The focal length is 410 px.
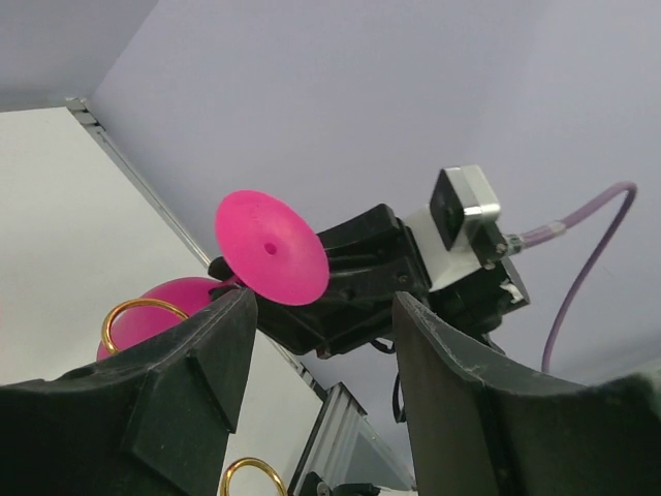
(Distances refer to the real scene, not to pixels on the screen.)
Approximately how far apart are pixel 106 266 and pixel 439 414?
61.1 centimetres

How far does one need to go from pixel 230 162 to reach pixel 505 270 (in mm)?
569

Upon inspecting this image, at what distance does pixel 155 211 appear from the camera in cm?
70.7

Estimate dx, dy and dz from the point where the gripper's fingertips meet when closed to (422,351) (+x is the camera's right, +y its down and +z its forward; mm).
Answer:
(25, 7, -55)

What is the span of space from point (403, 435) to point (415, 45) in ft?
2.47

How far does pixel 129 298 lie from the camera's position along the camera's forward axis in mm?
583

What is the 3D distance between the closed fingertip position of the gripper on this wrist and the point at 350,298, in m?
0.10

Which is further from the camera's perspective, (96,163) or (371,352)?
(371,352)

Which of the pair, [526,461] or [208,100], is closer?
[526,461]

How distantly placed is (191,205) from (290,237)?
1.996ft

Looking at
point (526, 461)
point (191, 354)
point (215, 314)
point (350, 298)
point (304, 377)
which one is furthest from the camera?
point (304, 377)

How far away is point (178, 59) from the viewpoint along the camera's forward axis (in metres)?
0.68

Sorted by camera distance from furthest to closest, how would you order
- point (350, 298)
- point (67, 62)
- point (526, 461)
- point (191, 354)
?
1. point (67, 62)
2. point (350, 298)
3. point (191, 354)
4. point (526, 461)

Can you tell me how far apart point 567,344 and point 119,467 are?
85.5cm

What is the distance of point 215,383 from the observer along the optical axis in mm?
103

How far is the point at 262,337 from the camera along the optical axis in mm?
757

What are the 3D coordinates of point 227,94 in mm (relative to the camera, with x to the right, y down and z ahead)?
(-182, -267, 682)

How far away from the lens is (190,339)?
9.5 centimetres

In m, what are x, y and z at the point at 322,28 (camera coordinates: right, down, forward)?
(-0.019, -0.338, 0.607)

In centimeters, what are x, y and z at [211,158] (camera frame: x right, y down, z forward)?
(-22.6, -17.0, 73.6)

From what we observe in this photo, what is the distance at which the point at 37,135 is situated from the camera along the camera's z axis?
60.3 cm

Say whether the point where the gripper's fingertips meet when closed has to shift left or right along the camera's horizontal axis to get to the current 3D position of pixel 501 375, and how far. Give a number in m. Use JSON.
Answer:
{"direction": "right", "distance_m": 0.035}

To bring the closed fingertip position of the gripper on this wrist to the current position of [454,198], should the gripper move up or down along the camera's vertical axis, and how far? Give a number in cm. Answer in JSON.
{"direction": "up", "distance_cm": 4.7}

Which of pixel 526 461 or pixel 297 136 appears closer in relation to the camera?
pixel 526 461

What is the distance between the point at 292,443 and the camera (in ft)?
2.22

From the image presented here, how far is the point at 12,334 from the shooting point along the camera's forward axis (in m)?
0.45

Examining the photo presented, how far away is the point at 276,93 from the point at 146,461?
2.188ft
